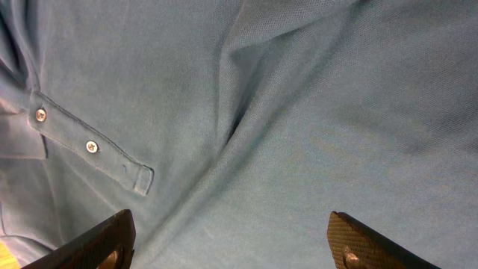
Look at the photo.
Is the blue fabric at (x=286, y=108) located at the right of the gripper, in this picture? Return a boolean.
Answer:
True
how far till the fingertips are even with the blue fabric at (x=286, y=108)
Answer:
3.9 in
